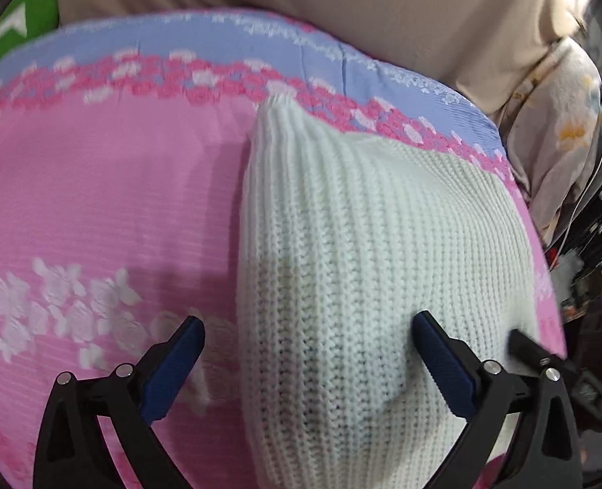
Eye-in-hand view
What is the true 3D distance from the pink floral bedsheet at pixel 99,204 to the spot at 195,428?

Around 14.3 centimetres.

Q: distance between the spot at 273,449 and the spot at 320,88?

~33.5 centimetres

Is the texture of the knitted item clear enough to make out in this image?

Yes, its knit ridges are clearly visible.

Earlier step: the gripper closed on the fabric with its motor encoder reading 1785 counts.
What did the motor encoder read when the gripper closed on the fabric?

1785 counts

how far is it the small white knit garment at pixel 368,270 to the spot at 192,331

About 7.7 centimetres, straight-line.

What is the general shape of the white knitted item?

Roughly rectangular, with rounded edges

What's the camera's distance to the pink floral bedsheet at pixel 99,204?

Its depth is about 12.3 centimetres.

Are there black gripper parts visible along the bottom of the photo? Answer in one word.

Yes

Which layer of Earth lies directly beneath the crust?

The mantle

